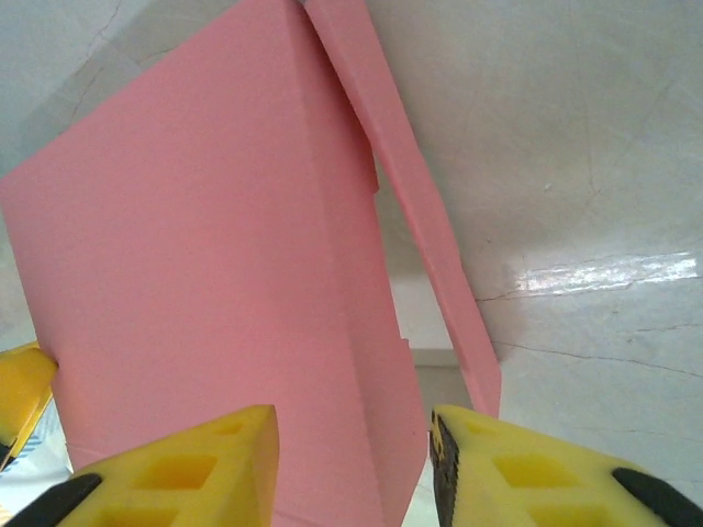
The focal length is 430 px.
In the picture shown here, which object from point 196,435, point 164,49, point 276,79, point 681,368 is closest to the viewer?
point 196,435

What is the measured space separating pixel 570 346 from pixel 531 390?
0.086 feet

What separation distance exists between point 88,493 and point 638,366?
144 millimetres

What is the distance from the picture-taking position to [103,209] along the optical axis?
15.4 cm

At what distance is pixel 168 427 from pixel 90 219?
86mm

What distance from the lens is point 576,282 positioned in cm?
12.5

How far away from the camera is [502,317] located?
0.472 feet

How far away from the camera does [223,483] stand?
0.062m

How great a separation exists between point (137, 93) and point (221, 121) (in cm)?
3.4

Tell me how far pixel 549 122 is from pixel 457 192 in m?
0.031

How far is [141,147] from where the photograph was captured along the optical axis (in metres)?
0.134

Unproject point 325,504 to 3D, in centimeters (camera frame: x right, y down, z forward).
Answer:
(-0.6, 7.1, 12.7)

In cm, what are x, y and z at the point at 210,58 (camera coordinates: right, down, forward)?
(-3.5, -5.3, 11.0)

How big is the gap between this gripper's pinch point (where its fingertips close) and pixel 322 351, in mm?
30

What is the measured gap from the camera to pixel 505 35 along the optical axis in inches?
3.98

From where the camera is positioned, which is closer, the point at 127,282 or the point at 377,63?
the point at 377,63

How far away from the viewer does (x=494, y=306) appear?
14.3cm

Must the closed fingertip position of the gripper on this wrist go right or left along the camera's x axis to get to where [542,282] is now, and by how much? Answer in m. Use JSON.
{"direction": "right", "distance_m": 0.058}

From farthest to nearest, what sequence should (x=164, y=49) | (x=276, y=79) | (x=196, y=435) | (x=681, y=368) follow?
(x=164, y=49) → (x=681, y=368) → (x=276, y=79) → (x=196, y=435)

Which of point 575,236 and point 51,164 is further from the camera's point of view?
point 51,164

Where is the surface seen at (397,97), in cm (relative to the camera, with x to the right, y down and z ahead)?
(1.4, -4.6, 11.8)

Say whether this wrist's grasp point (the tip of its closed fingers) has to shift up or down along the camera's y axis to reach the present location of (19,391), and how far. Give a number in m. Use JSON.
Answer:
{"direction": "down", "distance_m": 0.019}

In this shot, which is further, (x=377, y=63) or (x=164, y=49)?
(x=164, y=49)

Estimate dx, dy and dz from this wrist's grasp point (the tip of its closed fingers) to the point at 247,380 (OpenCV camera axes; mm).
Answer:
(-33, 2, 45)

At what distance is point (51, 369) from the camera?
0.199 m

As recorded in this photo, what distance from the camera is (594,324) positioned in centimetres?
13.0
